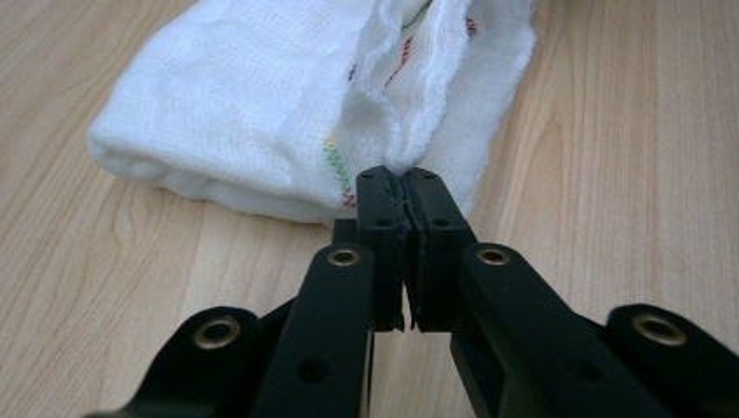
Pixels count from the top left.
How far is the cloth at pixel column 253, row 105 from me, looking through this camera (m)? About 0.128m
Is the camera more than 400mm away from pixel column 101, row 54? No
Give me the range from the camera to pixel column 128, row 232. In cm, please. About 15.2cm
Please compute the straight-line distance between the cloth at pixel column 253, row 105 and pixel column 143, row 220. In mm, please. About 71mm
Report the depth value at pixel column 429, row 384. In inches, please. About 4.6in
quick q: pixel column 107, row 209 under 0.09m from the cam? No
